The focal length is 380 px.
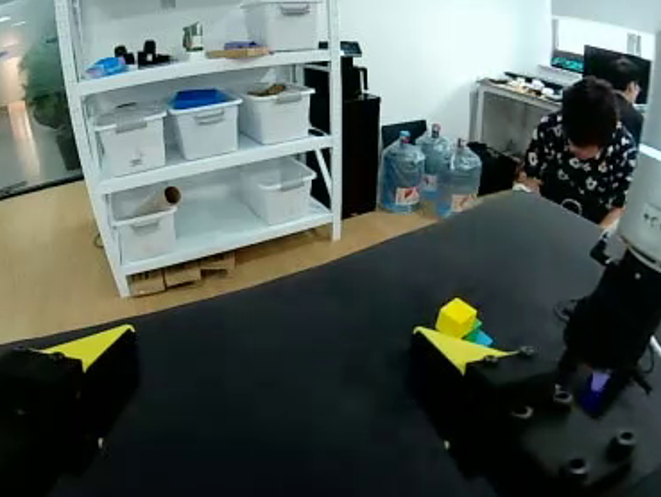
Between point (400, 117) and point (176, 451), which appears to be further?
point (400, 117)

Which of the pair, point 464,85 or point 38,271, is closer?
point 38,271

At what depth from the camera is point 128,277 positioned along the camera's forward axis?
1557 mm

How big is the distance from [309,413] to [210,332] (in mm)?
175

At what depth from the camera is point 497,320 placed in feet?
1.617

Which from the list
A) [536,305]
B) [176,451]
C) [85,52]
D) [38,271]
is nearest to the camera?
[176,451]

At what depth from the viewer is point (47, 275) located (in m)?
1.568

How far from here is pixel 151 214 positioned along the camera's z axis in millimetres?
1439

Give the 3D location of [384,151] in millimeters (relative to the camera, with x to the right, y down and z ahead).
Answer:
(325, -558, 2156)

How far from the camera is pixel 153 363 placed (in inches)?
16.15

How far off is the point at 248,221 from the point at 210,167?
416 millimetres

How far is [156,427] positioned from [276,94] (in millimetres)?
1438

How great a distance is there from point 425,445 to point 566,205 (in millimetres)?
1262

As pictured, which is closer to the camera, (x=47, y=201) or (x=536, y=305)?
(x=536, y=305)

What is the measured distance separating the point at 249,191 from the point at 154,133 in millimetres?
633

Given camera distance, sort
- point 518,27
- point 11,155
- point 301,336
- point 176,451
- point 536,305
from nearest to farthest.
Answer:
point 176,451
point 301,336
point 536,305
point 11,155
point 518,27

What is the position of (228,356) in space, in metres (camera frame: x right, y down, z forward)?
(-0.120, 0.134, 0.436)

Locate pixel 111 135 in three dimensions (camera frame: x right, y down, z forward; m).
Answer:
(-0.814, -0.410, 1.196)

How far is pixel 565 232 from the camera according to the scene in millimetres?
684

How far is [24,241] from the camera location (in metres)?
1.782

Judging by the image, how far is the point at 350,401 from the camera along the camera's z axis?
39.1 centimetres

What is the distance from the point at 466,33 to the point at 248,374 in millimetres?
2741

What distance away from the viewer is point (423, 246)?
65.0cm
